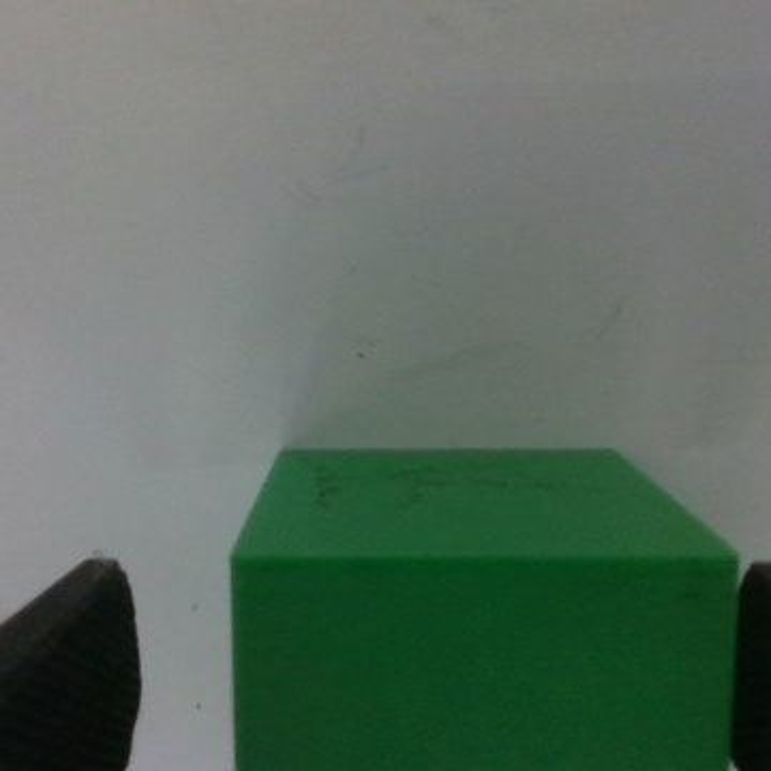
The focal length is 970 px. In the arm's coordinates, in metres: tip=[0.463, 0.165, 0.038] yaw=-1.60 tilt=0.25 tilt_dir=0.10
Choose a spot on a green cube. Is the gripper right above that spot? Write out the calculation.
Green cube: at (485, 590)
Where the gripper would land: (431, 641)
Error right in the picture ~ 0.006 m
Error up in the picture ~ 0.012 m
Picture right, in the arm's axes = (cos(yaw), sin(yaw)) = (cos(-1.60), sin(-1.60)) = (-0.029, -1.000)
Picture up, in the arm's axes = (-sin(yaw), cos(yaw)) = (1.000, -0.029)
Move = error right * picture right + error up * picture up = 0.006 * (-0.029, -1.000) + 0.012 * (1.000, -0.029) = (0.012, -0.006) m
Goal = tip + move = (0.463, 0.165) + (0.012, -0.006) = (0.475, 0.159) m
Length of the move = sqrt(0.012**2 + (-0.006)**2) = 0.013 m
Lined up (within 0.02 m)? 0.013 < 0.02, so yes
